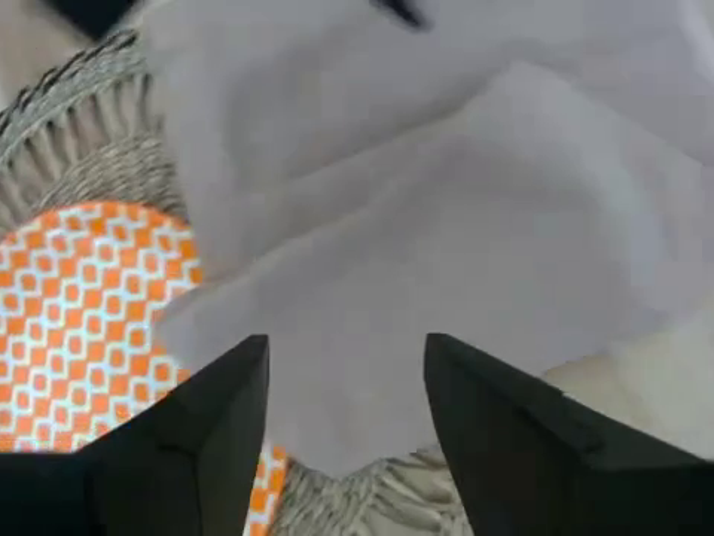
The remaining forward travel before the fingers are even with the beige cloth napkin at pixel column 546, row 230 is 0.112 m.
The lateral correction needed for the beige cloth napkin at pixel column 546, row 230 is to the right.
